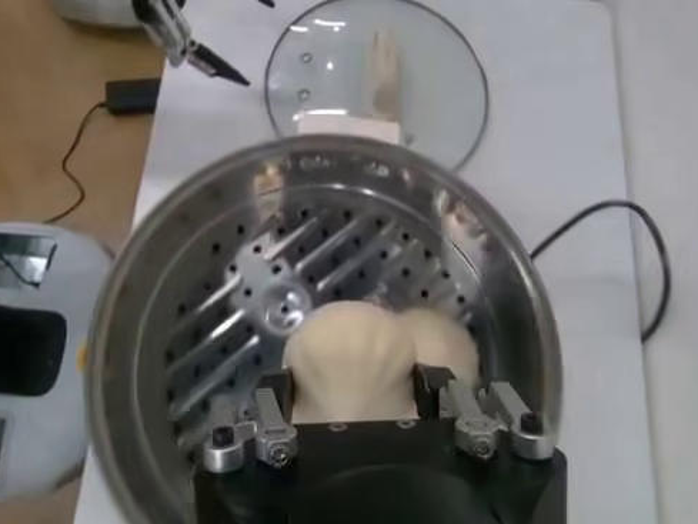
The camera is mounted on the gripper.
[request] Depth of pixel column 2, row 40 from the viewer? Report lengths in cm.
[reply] approx. 139.2 cm
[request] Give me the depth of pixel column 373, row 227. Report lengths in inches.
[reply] approx. 15.5 in
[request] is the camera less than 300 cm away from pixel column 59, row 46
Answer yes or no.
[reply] yes
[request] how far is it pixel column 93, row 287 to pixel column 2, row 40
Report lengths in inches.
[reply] approx. 38.2 in
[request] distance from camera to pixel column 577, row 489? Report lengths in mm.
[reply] approx. 507 mm
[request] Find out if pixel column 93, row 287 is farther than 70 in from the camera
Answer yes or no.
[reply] no
